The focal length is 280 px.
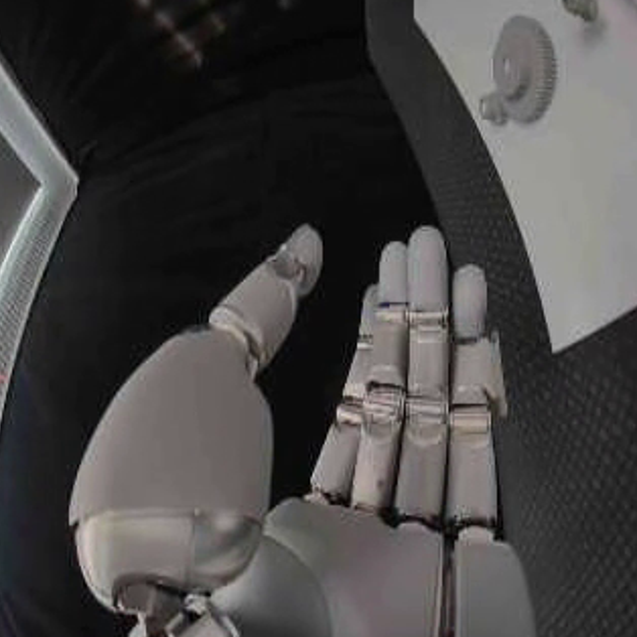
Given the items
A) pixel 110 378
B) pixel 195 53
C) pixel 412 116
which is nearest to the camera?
pixel 412 116

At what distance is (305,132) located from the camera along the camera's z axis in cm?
107.9

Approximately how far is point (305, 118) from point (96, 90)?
121.1 cm

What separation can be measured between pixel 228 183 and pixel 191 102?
2.031ft

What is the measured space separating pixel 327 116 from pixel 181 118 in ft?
2.620

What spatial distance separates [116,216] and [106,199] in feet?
0.616

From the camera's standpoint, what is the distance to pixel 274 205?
967mm

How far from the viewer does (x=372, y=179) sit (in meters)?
0.959

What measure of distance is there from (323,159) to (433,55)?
2.690 feet

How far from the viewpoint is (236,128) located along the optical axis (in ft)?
3.763

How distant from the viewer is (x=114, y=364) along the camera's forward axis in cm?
83.1

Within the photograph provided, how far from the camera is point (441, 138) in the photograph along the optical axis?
0.922 ft

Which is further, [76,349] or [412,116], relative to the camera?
[76,349]

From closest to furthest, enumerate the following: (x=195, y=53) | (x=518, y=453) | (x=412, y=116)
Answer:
(x=518, y=453) < (x=412, y=116) < (x=195, y=53)

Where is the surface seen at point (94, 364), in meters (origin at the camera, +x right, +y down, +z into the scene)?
(-0.864, 0.128, 0.841)

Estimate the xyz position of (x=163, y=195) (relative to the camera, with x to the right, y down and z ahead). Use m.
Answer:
(-0.682, -0.453, 1.073)

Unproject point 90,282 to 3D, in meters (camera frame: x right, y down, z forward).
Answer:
(-1.018, -0.148, 0.976)

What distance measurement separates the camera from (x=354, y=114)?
1086 millimetres

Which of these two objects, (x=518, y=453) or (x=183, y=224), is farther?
(x=183, y=224)

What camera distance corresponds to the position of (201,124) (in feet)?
3.936

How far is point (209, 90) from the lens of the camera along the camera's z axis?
1232 millimetres

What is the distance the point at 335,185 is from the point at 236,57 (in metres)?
0.882
